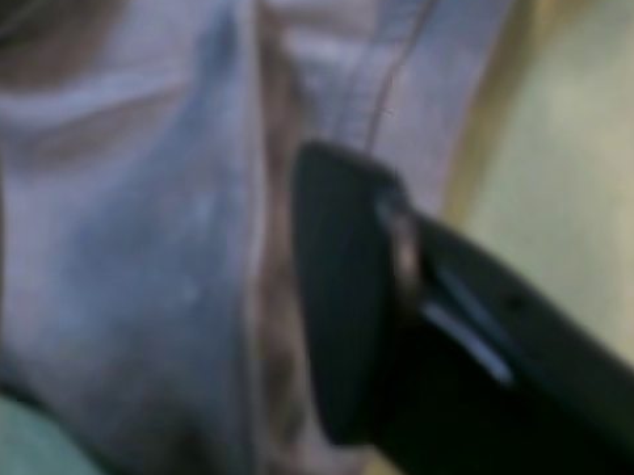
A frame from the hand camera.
- closest to cam between pixel <28, 371> and pixel <390, 305>? Use a full sentence.
- Weighing pixel <28, 371> against pixel <390, 305> for camera distance, the nearer is pixel <390, 305>.
- closest to cam between pixel <336, 162> and pixel <61, 72>? Use a full sentence.
- Weighing pixel <336, 162> against pixel <61, 72> for camera distance, the nearer is pixel <336, 162>.
- closest to cam between pixel <389, 198> and pixel <68, 399>? Use a full sentence.
- Weighing pixel <389, 198> against pixel <68, 399> for camera distance, the nearer is pixel <389, 198>.
- What distance is pixel <328, 172> from the camera at in millimeters? A rough figure will do. Use a full sentence.
- Seen from the camera, pixel <328, 172> lies at a depth of 102mm.
- I'm wondering how far pixel <28, 371> is from pixel <336, 162>. (Unit: millimeters) A rough figure will do. Use a full sentence.
- Between pixel <336, 162> and pixel <28, 371>, the distance is 92mm.
- How far apart, point to point, are pixel <389, 198> and pixel <68, 399> in millimeters? A rough figure will do. Use a full sentence.
- The direct distance between pixel <389, 198> and pixel <68, 399> works out to 94mm.
